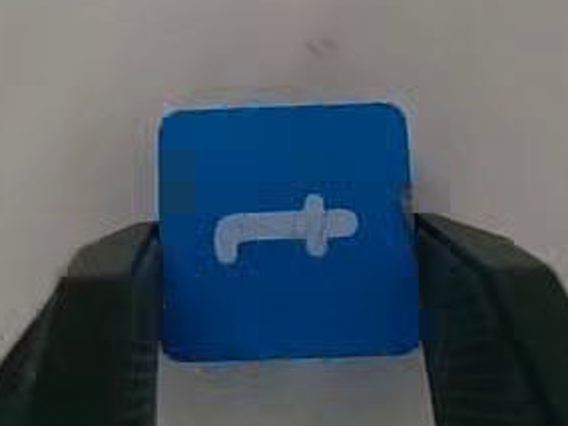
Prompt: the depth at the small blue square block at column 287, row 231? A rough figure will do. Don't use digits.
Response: Four inches

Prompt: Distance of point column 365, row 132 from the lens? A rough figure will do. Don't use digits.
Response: Four inches

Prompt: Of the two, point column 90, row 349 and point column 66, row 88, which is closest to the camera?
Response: Point column 90, row 349

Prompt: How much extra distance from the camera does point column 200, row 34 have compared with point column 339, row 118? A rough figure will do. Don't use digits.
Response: One inch

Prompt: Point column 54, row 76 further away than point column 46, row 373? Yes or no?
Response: Yes

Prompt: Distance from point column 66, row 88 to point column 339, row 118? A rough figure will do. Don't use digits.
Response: Two inches

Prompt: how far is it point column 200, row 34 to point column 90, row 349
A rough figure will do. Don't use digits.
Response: Three inches

